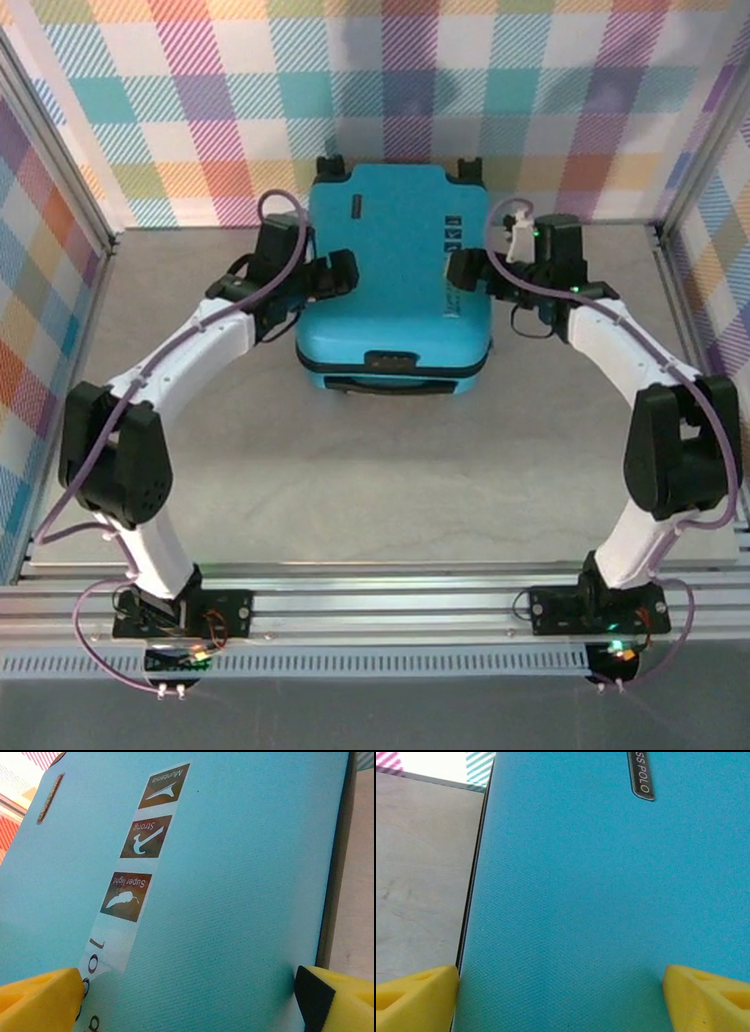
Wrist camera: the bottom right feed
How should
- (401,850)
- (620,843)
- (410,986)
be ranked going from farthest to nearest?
(401,850) > (620,843) > (410,986)

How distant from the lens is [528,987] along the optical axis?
0.290 ft

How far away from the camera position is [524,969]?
9.0cm

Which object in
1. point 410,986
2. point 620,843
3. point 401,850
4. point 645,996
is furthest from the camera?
point 401,850

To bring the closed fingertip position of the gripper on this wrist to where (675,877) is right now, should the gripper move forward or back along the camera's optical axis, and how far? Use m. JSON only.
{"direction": "forward", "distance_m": 0.026}

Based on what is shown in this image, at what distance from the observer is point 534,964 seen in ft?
0.300

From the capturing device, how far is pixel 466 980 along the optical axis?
0.086m

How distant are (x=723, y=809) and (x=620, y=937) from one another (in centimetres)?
11.6

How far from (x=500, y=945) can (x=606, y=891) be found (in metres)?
0.053

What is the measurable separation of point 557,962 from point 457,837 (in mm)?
287

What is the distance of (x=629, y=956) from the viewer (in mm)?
100

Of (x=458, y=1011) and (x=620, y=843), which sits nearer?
(x=458, y=1011)

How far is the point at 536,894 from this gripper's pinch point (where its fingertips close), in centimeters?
3.7

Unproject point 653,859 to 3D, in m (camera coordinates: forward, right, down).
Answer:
(0.119, 0.049, -0.018)

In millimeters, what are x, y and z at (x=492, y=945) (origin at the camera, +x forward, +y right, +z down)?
(90, -27, 21)

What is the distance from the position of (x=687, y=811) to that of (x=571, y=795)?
7.3 cm

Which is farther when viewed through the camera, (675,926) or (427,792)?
(427,792)

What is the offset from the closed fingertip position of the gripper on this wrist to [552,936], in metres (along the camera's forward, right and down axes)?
(0.003, -0.004, -0.017)

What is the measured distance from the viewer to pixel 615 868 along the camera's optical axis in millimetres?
112

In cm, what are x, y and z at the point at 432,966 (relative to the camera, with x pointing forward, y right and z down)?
(25.0, -14.0, 8.1)

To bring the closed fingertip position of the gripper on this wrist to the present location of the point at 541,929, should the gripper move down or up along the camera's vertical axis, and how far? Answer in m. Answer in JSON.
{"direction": "up", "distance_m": 0.020}

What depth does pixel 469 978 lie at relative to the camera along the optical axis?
8.6 cm

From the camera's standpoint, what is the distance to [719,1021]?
0.062 m

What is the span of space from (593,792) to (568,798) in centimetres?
1.6

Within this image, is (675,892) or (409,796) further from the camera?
(409,796)

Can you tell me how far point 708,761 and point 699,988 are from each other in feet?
0.542

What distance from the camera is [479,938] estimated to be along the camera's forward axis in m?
0.090
